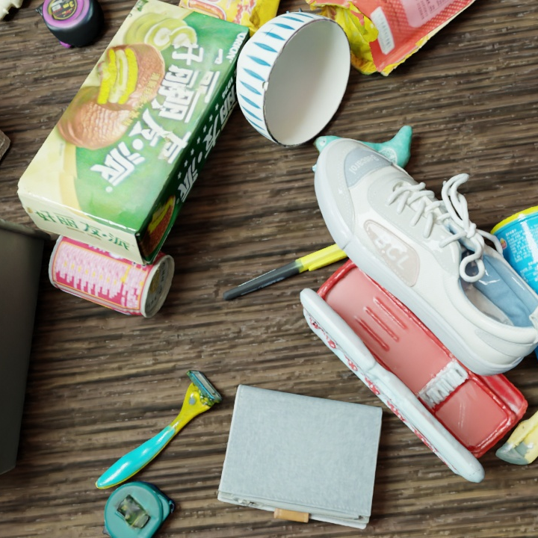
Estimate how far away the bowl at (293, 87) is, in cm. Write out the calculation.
Opposite edges: (292, 12), (292, 146)
True size across the line of sight ≈ 12.1 cm
Size in pixels = 146 − 12 = 134 px
Focal length ≈ 690 px
Depth = focal length × true size / size in pixels = 690 × 12.1 / 134 = 62.3 cm
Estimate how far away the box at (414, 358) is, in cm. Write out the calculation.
Opposite edges: (302, 291), (484, 474)
True size across the line of sight ≈ 21.5 cm
Size in pixels = √((484 − 302)² + (474 − 291)²) = 258 px
Depth = focal length × true size / size in pixels = 690 × 21.5 / 258 = 57.5 cm
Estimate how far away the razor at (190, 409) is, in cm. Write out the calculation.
Opposite edges: (96, 483), (211, 383)
True size across the line of sight ≈ 13.6 cm
Size in pixels = √((211 − 96)² + (483 − 383)²) = 152 px
Depth = focal length × true size / size in pixels = 690 × 13.6 / 152 = 61.7 cm
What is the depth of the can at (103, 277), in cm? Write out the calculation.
Opposite edges: (48, 266), (169, 288)
True size across the line of sight ≈ 11.2 cm
Size in pixels = √((169 − 48)² + (288 − 266)²) = 123 px
Depth = focal length × true size / size in pixels = 690 × 11.2 / 123 = 62.8 cm
